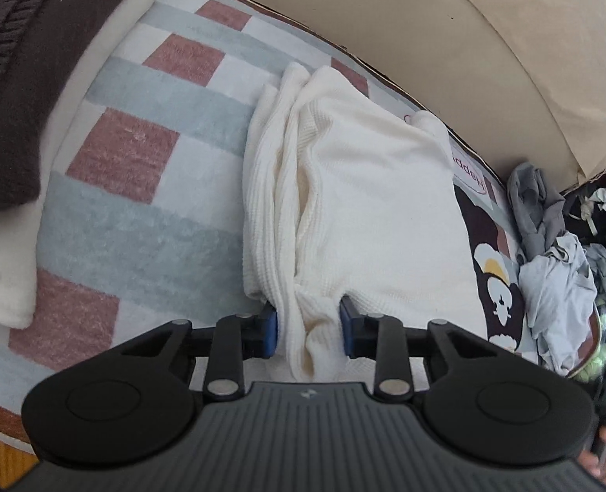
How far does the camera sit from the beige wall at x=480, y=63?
396 mm
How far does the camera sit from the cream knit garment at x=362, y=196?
255 mm
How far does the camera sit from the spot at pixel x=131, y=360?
69 mm
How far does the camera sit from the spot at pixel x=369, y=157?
269 mm
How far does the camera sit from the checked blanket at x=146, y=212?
181 mm
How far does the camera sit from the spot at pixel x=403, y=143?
307 mm
